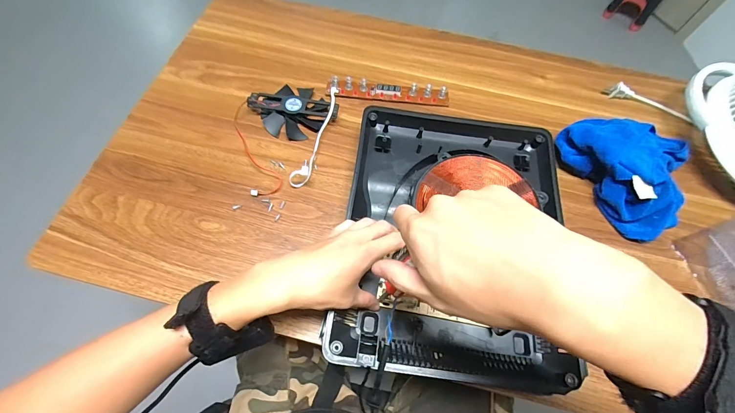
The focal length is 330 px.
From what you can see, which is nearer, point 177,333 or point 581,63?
point 177,333

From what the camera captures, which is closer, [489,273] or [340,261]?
[489,273]

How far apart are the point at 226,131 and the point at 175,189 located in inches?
4.77

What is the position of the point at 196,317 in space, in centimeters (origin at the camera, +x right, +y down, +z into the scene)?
(-14.4, 9.3, 28.2)

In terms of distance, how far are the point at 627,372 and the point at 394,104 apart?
48.1cm

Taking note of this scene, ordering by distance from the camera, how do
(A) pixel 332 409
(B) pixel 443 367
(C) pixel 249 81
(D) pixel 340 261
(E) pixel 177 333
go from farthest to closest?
1. (C) pixel 249 81
2. (A) pixel 332 409
3. (B) pixel 443 367
4. (D) pixel 340 261
5. (E) pixel 177 333

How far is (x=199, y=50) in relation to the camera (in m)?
0.579

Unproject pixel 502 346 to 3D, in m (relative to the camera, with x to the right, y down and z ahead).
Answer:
(0.157, 0.164, 0.390)

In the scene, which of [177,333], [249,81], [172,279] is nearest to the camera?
[177,333]

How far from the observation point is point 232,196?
477mm

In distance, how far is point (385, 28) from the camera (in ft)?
2.153

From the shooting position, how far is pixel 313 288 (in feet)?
1.042

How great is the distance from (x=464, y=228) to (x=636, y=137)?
1.404ft

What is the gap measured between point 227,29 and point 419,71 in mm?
357

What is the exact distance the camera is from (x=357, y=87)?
0.566m

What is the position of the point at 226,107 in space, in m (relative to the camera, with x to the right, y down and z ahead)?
(-0.231, -0.164, 0.549)

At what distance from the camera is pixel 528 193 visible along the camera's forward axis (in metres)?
0.426

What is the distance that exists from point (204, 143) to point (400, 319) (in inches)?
15.43

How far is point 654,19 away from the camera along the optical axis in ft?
6.703

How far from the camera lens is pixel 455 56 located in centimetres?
62.6

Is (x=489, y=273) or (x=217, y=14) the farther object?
(x=217, y=14)

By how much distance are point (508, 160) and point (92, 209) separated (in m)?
0.593

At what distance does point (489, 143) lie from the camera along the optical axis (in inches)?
19.92
